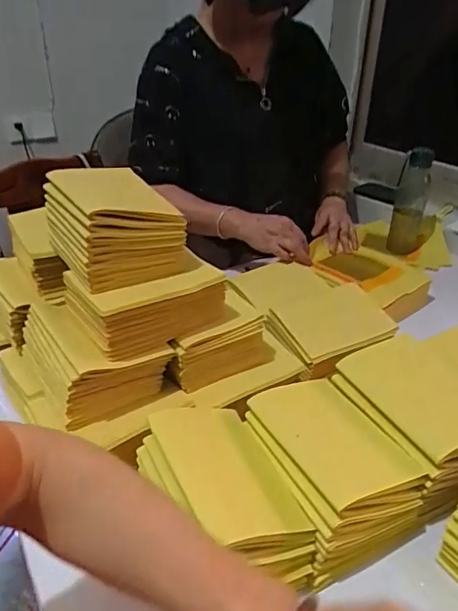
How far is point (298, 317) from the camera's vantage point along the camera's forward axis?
0.710 metres

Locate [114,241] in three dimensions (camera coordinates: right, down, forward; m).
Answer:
(-0.122, -0.068, 0.498)

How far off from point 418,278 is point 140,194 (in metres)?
0.549

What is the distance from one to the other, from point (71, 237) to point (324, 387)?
13.18 inches

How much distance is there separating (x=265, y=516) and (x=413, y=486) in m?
0.152

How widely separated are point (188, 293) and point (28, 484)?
11.37 inches

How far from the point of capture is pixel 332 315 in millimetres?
720

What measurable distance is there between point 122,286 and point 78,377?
111 mm

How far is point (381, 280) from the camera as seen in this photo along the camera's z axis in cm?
88.3

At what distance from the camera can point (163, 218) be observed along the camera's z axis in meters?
0.525

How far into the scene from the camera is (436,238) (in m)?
1.132

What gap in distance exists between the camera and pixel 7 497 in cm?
26.9

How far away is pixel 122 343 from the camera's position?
0.517m

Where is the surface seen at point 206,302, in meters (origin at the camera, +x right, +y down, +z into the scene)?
(-0.027, -0.003, 0.562)

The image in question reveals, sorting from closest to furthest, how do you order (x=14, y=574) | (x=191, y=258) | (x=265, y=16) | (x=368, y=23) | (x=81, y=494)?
(x=81, y=494)
(x=191, y=258)
(x=265, y=16)
(x=14, y=574)
(x=368, y=23)

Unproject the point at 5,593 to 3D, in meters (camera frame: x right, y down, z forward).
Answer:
(-0.559, 0.721, 1.175)

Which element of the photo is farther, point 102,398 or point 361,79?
point 361,79

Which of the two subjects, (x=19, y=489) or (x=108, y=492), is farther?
(x=108, y=492)

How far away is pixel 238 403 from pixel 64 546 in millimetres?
311

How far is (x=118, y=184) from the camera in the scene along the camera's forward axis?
59.9cm

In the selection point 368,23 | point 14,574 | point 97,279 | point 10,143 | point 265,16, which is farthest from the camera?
point 10,143

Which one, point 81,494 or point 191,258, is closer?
point 81,494

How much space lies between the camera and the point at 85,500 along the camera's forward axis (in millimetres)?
305
